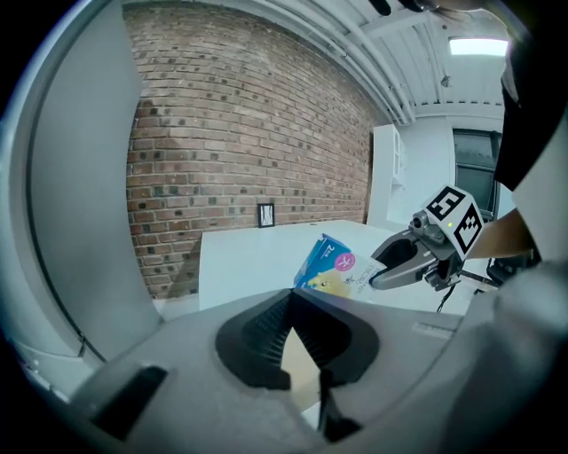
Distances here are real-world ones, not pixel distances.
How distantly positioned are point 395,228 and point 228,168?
5.608 ft

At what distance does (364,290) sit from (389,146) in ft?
5.909

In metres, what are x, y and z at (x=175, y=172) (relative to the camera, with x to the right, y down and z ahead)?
(-0.559, -0.266, 0.525)

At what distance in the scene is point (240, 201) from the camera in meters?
0.752

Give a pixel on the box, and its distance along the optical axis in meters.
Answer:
(326, 267), 0.172 meters

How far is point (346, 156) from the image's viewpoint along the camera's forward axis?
1.199m

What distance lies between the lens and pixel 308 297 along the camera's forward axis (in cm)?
9.3

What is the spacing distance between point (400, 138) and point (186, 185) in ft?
8.154

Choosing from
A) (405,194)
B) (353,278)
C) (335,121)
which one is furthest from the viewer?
(405,194)

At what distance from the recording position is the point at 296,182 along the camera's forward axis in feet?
3.088

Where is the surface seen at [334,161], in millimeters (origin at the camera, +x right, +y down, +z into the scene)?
(418, -582, 1114)

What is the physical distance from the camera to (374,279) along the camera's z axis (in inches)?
6.86

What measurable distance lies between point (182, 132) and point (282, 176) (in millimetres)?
640

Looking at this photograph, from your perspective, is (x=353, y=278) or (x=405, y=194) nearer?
(x=353, y=278)

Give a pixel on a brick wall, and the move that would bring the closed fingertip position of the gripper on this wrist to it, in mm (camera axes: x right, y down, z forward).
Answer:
[239, 133], offset (-284, -577, 537)

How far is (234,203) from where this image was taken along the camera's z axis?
0.738 m

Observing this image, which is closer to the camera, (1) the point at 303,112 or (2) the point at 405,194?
(1) the point at 303,112

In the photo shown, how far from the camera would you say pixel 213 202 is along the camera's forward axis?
67.0cm

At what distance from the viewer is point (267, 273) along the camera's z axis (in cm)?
37.4
